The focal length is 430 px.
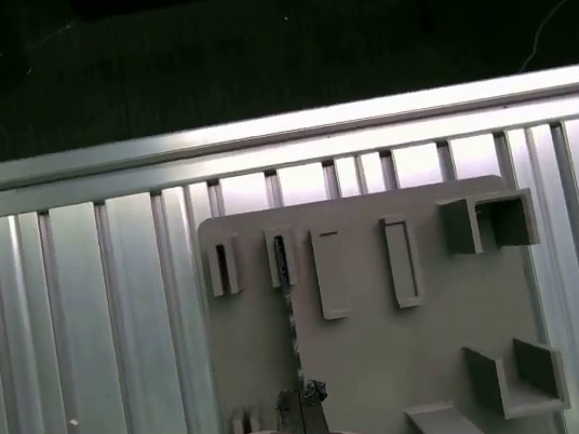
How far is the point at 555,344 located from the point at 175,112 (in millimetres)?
1026

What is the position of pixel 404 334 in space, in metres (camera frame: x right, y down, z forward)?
(0.075, 0.076, 0.279)

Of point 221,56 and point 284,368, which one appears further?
point 221,56

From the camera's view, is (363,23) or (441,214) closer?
(441,214)

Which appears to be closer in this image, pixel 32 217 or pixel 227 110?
pixel 32 217

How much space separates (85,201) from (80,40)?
41.41 inches

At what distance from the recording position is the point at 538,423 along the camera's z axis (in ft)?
0.916

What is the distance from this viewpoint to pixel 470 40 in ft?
3.891

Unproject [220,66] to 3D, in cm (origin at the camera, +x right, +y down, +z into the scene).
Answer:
(-18.3, -40.0, 113.9)

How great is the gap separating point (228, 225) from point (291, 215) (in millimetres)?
42

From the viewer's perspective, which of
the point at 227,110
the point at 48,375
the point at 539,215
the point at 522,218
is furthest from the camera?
the point at 227,110

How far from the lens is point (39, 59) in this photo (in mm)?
1120

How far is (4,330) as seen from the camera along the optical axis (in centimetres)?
27.5

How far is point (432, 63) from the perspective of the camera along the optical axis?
1.175 m

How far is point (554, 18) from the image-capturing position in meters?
1.208

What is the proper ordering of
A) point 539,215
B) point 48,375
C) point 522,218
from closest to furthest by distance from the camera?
point 522,218 → point 48,375 → point 539,215

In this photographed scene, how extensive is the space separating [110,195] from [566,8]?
4.567 ft

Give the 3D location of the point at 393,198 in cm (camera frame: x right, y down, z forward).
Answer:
(6.9, -1.2, 28.7)

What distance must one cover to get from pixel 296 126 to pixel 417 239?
11.0cm

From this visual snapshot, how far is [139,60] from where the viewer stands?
1.130m

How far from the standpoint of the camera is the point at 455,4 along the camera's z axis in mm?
1187

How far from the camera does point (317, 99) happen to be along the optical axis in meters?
1.146

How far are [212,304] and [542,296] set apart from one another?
22.1 centimetres
